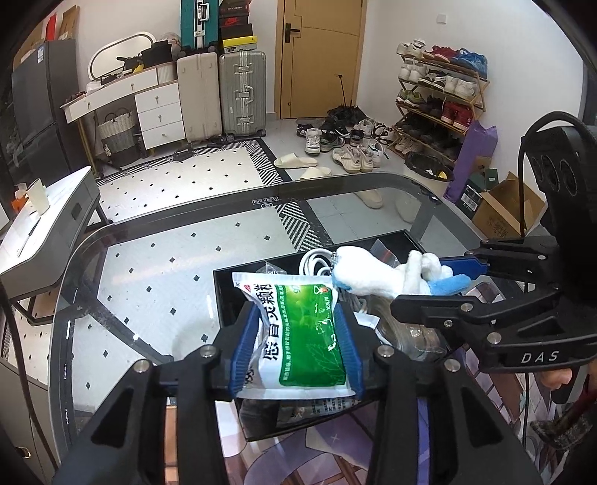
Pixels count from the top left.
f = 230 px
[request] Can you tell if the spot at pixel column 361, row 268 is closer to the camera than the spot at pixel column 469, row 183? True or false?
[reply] true
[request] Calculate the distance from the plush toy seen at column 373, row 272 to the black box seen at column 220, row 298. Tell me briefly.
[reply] Best guess: 0.102m.
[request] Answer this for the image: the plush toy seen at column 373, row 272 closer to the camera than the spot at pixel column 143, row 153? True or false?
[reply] true
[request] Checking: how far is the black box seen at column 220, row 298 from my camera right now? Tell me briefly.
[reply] About 0.147m from the camera.
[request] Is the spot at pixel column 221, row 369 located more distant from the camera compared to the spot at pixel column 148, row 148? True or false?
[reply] false
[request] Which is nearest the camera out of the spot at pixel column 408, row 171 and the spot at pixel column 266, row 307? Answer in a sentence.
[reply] The spot at pixel column 266, row 307 is nearer.
